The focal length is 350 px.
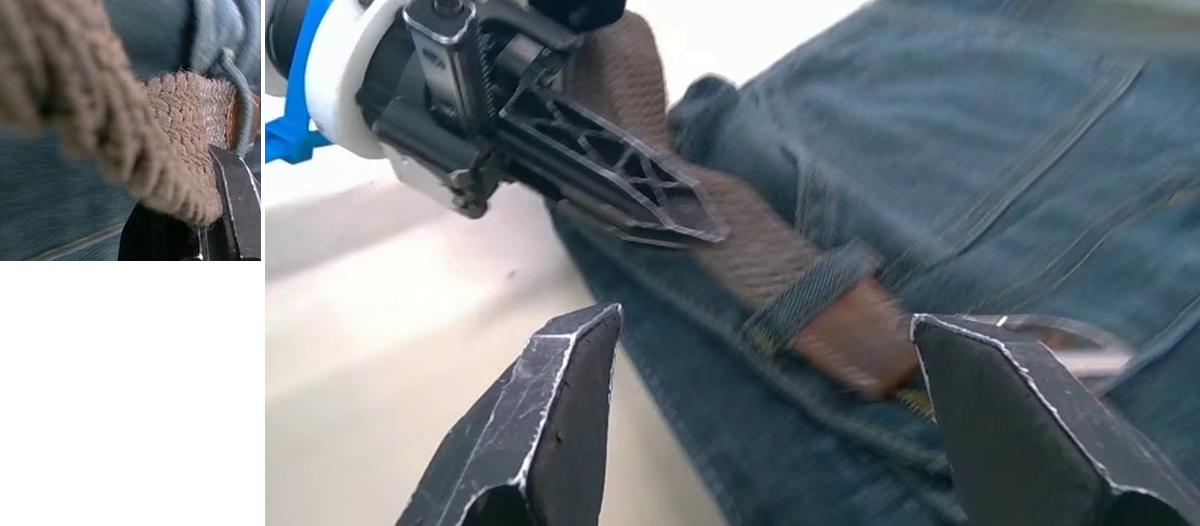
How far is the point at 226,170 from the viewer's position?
74mm

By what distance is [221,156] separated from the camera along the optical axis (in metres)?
0.08

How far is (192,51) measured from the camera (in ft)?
0.37

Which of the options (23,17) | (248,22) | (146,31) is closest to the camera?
(23,17)

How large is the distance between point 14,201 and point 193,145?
0.154ft

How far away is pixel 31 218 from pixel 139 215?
0.122 feet

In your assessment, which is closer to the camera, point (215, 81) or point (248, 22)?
point (215, 81)

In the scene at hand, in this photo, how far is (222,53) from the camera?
0.13 meters

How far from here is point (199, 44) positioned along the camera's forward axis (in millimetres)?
113

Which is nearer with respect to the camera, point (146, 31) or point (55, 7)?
point (55, 7)

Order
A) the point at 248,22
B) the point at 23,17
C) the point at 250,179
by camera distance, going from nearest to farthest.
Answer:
1. the point at 23,17
2. the point at 250,179
3. the point at 248,22

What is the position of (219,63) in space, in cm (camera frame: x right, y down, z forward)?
(3.2, -2.5, 12.6)

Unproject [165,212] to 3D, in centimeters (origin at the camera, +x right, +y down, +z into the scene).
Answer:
(0.6, 1.5, 6.3)

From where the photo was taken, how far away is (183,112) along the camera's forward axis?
0.09m

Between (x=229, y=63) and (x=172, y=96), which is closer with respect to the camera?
(x=172, y=96)

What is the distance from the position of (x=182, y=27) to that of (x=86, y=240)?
2.80 inches

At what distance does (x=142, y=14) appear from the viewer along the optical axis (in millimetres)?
100

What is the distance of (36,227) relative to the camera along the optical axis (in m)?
0.09

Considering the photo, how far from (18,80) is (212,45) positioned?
0.276 ft

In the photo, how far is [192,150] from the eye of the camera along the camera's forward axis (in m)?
0.08

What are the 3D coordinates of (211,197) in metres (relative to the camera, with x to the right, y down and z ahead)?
(0.016, 0.013, 0.067)

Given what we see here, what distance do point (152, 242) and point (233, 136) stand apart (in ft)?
0.24
